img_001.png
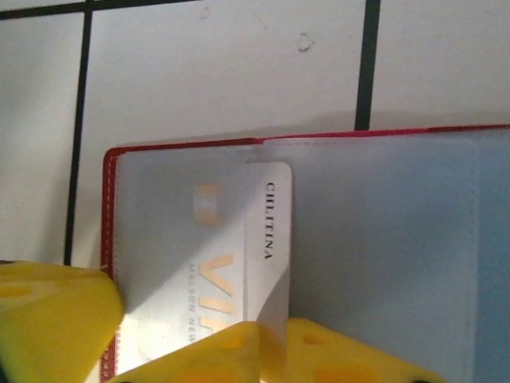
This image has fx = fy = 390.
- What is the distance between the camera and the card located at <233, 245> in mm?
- 107 mm
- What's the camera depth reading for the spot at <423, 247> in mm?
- 94 mm
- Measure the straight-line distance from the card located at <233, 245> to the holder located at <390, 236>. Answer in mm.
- 42 mm
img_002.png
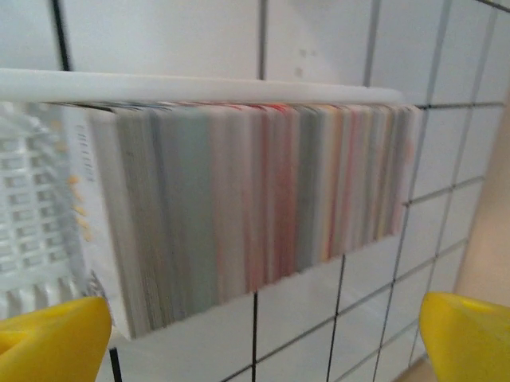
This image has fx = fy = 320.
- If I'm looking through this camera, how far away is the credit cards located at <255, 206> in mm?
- 132 mm
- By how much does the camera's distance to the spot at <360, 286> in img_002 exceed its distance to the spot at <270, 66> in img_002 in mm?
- 139 mm
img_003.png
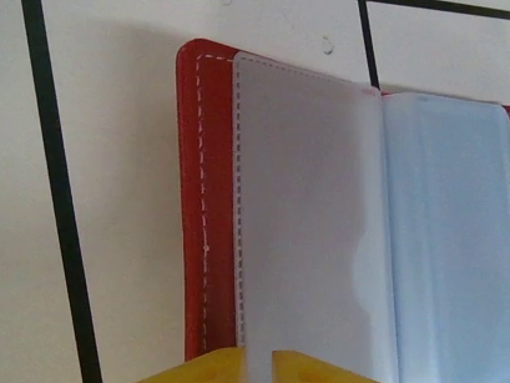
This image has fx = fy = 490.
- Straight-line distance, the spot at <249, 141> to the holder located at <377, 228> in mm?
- 54 mm
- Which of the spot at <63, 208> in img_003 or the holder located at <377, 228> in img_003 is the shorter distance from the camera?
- the spot at <63, 208> in img_003
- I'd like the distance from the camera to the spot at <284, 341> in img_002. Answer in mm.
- 271 mm
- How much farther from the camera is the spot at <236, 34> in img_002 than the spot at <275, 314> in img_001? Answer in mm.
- 65 mm
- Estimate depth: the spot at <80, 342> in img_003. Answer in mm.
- 99 mm
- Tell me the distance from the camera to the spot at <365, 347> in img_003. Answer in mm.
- 132 mm
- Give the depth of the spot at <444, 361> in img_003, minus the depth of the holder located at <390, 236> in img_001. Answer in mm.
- 50 mm
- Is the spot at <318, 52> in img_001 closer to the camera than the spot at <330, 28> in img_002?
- yep
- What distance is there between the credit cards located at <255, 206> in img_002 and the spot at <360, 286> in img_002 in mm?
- 238 mm
